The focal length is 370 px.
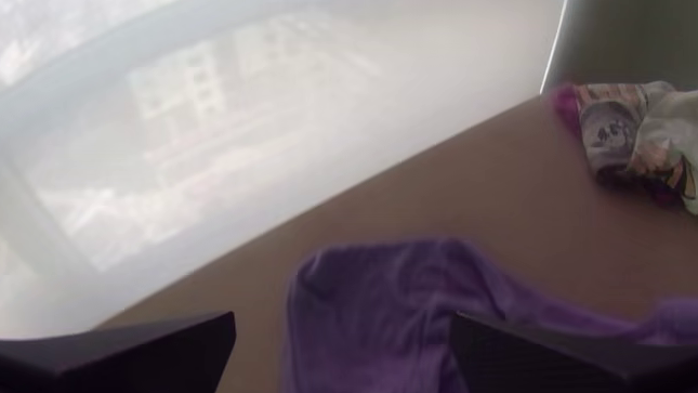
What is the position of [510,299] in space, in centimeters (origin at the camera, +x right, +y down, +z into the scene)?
(15.3, 9.4, 32.0)

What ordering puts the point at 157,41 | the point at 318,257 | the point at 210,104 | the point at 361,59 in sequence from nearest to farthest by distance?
the point at 318,257
the point at 157,41
the point at 210,104
the point at 361,59

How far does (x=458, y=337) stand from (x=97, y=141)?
1.794 feet

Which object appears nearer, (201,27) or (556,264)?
(556,264)

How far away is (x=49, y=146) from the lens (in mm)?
406

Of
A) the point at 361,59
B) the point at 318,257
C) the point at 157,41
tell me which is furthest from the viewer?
the point at 361,59

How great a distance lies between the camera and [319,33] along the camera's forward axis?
1.842 ft

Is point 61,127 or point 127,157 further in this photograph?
point 127,157

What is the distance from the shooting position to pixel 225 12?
0.462 meters

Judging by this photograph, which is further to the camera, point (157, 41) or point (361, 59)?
point (361, 59)

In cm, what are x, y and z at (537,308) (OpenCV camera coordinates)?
(17.9, 10.2, 31.0)

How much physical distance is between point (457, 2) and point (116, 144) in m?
0.659

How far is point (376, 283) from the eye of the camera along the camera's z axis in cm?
35.9

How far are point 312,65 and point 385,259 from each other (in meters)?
0.368

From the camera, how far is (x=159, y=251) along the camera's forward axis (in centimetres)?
62.9

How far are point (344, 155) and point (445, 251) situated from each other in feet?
1.350

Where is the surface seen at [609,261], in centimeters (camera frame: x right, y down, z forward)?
(31.6, 7.1, 36.7)

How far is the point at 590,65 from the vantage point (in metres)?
0.862

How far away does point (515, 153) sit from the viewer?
0.495 m

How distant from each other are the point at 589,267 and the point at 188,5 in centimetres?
60.1

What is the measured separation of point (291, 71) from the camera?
0.578 m

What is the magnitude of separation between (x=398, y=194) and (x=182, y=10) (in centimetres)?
37.8

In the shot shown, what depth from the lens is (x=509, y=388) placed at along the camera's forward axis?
71 mm
